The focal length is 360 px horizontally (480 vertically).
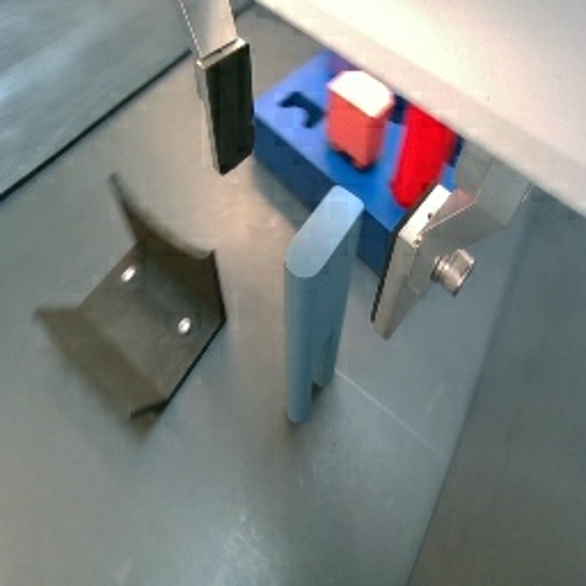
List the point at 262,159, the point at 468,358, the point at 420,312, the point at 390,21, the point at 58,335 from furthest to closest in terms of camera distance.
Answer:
the point at 262,159 → the point at 420,312 → the point at 468,358 → the point at 58,335 → the point at 390,21

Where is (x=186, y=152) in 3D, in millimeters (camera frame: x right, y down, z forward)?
(-123, -131, 441)

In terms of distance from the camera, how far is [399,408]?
298mm

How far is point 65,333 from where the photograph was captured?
0.953 feet

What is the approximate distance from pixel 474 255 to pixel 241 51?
0.318 meters

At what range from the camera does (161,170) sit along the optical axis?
42.7cm

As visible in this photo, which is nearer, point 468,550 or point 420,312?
point 468,550

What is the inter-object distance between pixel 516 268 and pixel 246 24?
0.487 m

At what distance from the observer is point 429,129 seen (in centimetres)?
27.6

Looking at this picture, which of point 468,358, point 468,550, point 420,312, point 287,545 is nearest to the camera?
point 468,550

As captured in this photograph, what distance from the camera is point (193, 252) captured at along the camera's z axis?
11.38 inches

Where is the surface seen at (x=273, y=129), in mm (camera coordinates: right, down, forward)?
(-13, -131, 380)

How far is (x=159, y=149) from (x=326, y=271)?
342 millimetres

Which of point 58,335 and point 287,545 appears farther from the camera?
point 58,335

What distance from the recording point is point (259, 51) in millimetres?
544

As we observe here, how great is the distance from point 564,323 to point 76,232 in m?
0.464

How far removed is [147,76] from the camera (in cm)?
49.9

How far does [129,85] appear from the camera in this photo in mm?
484

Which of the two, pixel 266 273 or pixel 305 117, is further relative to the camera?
pixel 305 117

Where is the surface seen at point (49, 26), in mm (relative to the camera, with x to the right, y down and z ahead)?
(-291, -246, 434)

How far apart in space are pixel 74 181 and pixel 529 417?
485 millimetres

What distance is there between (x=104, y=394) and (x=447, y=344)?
0.305 meters

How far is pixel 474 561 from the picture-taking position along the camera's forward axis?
0.717 ft
